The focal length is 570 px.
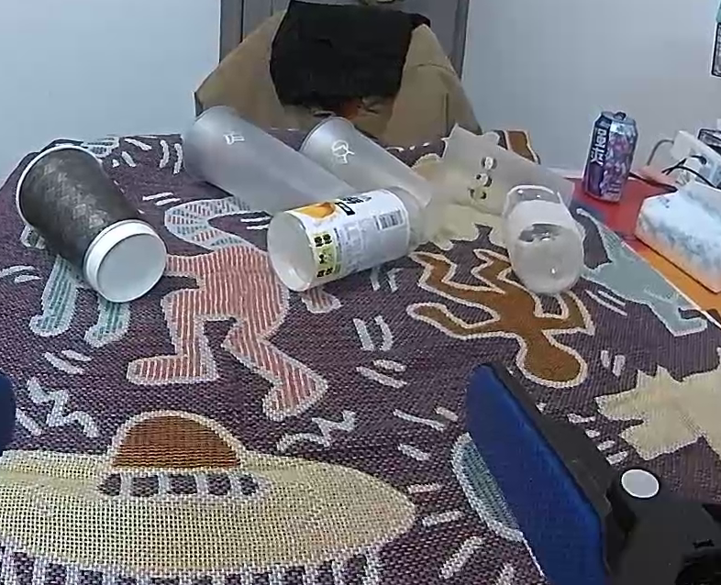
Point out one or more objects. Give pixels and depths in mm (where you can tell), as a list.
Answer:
- clear cup [541, 235]
- labelled cup [344, 235]: 426 mm
- dark cup [90, 216]: 371 mm

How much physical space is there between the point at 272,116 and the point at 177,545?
1041 millimetres

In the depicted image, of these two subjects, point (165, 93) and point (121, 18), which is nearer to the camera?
point (121, 18)

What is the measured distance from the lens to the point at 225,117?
550mm

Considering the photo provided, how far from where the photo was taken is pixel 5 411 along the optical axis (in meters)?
0.098

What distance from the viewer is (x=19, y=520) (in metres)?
0.221

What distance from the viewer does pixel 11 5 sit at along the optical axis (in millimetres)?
1354

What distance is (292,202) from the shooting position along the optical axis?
52.0 cm

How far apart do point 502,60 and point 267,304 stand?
1.618m

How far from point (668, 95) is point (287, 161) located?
3.408ft

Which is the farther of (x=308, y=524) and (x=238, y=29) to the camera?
(x=238, y=29)

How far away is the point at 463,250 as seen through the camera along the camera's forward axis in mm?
543

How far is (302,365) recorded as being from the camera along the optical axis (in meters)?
0.370

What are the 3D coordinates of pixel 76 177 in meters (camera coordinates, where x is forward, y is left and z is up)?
(0.398, 0.222, 0.088)

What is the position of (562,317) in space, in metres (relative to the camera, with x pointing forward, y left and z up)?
(0.459, -0.173, -0.025)

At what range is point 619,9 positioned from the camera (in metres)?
1.195

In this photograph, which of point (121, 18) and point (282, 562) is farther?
point (121, 18)

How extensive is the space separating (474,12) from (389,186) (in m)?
1.641
